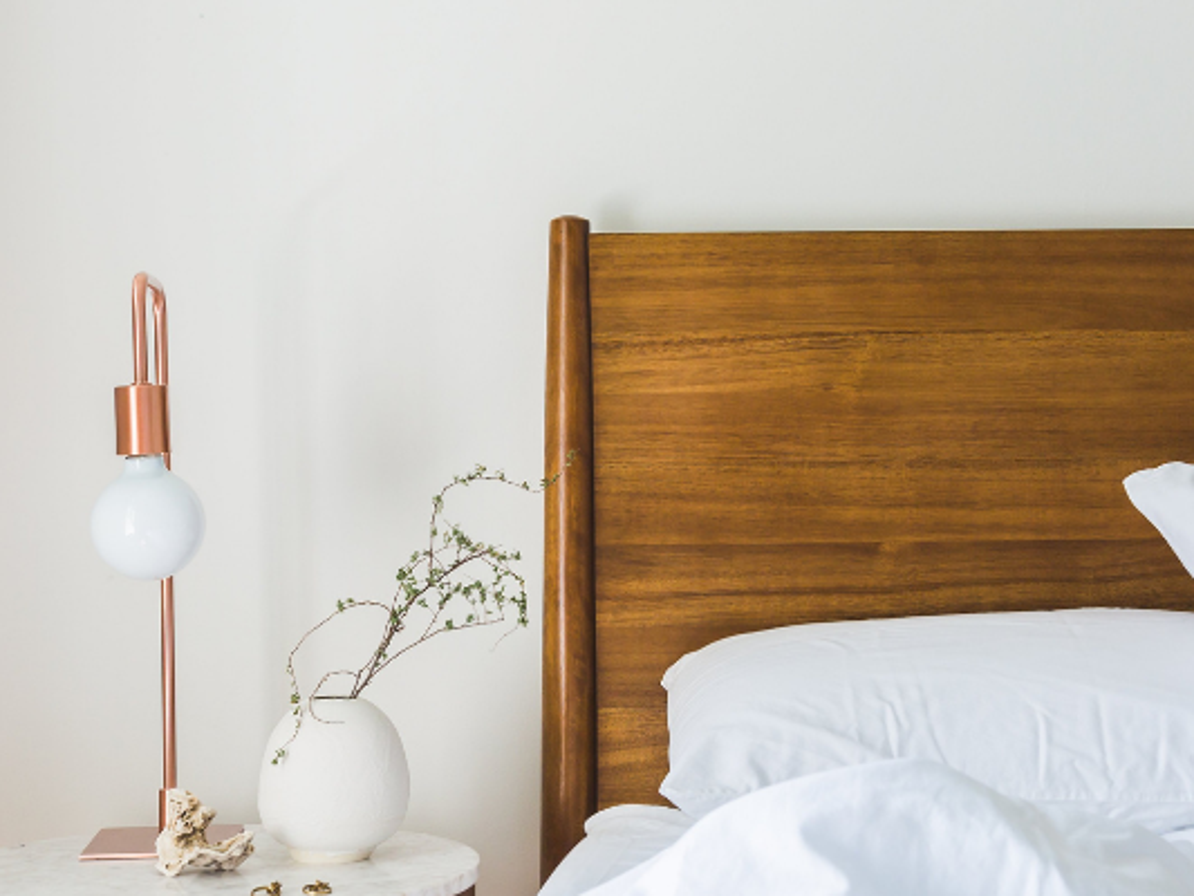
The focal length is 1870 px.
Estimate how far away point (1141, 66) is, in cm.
187.0
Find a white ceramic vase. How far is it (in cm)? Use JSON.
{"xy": [334, 782], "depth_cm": 152.5}
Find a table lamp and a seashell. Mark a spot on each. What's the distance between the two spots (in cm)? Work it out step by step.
Table lamp: pixel (151, 538), depth ≈ 154.6 cm
Seashell: pixel (196, 841), depth ≈ 152.3 cm
Offset in the image plane ≈ 24.9 cm
Depth offset = 154.6 - 152.3 = 2.3 cm
Total distance = √(offset in the image plane² + depth offset²) = √(24.9² + 2.3²) = 25.0 cm
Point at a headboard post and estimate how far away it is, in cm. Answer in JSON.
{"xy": [567, 558], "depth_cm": 173.0}
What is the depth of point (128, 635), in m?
1.800
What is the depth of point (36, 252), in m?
1.803
